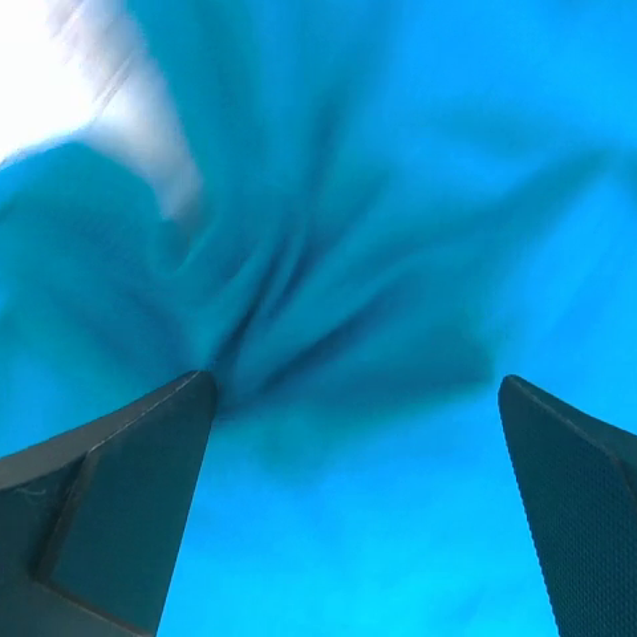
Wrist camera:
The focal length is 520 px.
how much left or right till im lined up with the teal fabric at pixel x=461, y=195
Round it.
3 centimetres right.
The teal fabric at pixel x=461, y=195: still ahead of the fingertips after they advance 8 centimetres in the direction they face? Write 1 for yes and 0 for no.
0
